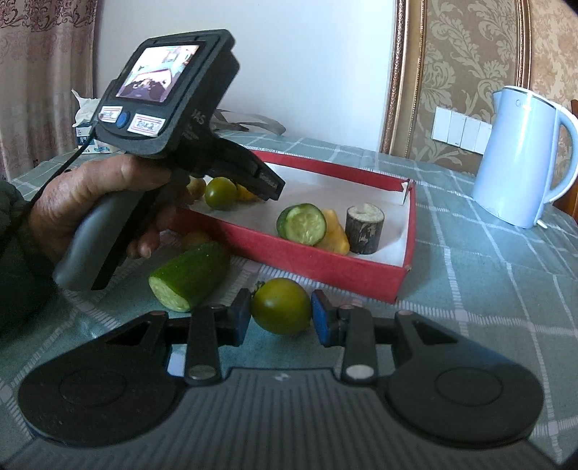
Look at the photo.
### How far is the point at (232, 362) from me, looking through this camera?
Roughly 14.3cm

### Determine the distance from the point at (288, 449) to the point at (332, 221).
Roughly 19.5cm

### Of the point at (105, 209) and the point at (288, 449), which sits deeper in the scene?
The point at (105, 209)

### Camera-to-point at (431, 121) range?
Roughly 58.3cm

